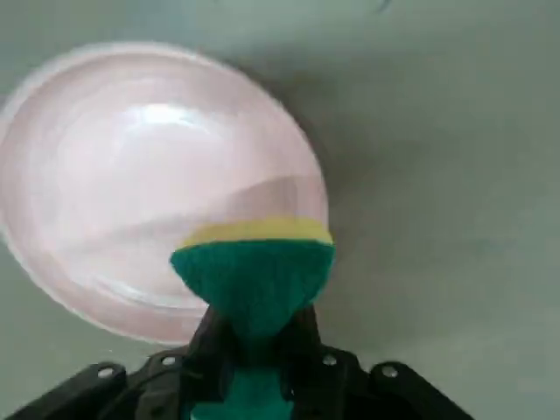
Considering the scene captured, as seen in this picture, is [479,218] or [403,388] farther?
[479,218]

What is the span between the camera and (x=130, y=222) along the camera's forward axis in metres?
0.223

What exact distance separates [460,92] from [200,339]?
18.9cm

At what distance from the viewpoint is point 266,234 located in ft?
0.436

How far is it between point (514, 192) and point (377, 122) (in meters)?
0.106

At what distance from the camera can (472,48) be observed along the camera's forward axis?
0.183m

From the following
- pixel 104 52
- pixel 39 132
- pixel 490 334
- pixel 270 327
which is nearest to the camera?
pixel 270 327

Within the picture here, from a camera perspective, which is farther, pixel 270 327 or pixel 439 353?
pixel 439 353

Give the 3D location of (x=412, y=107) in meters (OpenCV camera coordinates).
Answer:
(0.076, -0.062, 0.196)

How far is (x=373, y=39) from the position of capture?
0.181 meters

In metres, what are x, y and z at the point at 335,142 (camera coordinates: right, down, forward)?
(0.032, -0.043, 0.205)

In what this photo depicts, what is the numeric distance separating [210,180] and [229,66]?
6.8 centimetres

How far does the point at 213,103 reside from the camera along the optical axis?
0.622 ft

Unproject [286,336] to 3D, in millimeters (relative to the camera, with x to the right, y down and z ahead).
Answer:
(1, 43, 119)

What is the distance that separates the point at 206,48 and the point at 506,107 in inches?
6.89

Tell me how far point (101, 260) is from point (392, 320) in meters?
0.221

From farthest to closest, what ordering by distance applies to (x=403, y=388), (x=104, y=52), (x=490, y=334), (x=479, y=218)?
(x=490, y=334)
(x=479, y=218)
(x=104, y=52)
(x=403, y=388)

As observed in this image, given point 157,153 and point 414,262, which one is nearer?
point 157,153

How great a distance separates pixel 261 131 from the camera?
0.634 ft

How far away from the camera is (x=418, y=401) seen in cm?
8.5

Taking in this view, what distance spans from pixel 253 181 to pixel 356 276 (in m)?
0.105

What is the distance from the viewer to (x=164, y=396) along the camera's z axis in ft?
0.274

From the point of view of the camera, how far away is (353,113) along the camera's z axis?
0.650ft
